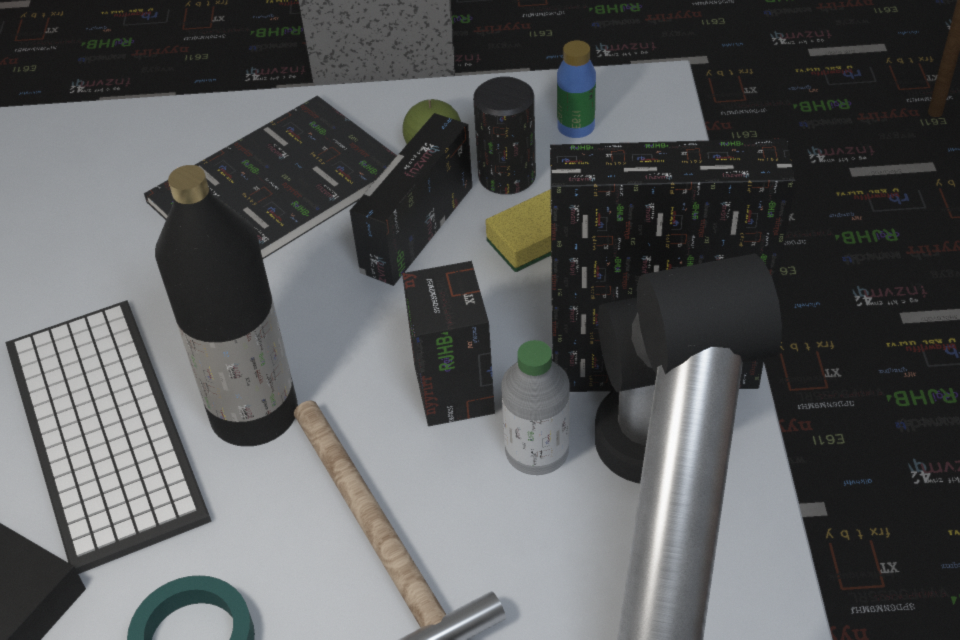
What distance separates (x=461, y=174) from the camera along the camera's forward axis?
4.825 feet

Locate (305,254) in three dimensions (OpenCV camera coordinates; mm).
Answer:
(-191, -72, 1453)

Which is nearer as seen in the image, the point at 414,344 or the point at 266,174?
the point at 414,344

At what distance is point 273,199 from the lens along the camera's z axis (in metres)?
1.49

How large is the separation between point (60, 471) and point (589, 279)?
1.739ft

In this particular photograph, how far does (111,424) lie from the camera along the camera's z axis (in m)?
1.29

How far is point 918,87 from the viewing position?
2.68 m

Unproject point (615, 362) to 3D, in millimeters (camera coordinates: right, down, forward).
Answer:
(116, 36, 1133)

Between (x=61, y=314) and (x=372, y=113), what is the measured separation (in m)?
0.44

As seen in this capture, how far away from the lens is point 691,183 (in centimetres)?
109.7

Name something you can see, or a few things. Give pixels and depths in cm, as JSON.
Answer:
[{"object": "bottle", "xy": [536, 411], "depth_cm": 117.1}, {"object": "can", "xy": [505, 135], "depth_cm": 143.0}]

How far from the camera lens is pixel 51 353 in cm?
135.2

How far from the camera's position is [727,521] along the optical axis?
120.1 centimetres

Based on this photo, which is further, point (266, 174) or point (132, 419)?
point (266, 174)

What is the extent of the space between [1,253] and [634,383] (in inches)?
29.97

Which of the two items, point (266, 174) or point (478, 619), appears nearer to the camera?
point (478, 619)

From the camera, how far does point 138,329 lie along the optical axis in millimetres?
1374

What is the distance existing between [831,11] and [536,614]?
2.07m
